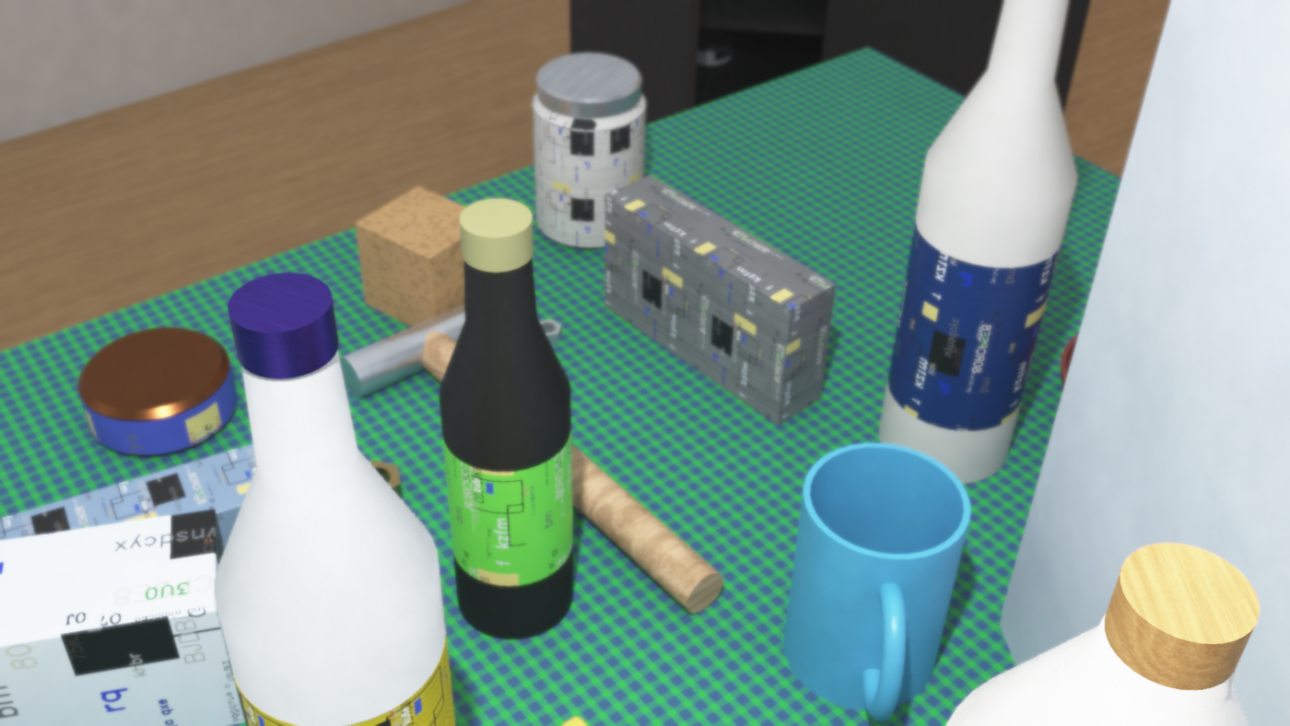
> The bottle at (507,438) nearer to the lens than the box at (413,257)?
yes
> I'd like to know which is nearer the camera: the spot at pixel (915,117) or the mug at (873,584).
mug at (873,584)
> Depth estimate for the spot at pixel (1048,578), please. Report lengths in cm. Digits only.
63.6
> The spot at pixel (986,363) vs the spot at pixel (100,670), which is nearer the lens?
spot at pixel (100,670)
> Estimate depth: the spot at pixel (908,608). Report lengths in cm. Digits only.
61.7
